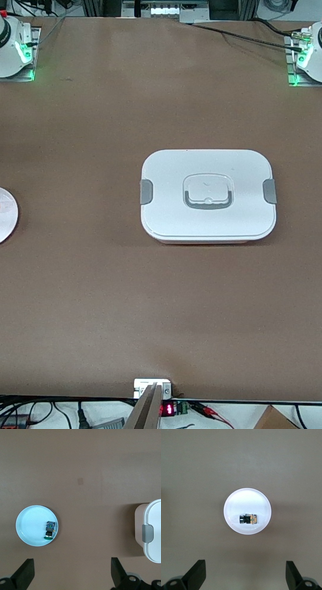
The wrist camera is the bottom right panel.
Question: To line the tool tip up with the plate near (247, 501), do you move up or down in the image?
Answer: Looks like up.

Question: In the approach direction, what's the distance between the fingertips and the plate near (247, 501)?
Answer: The plate near (247, 501): 38.2 cm.

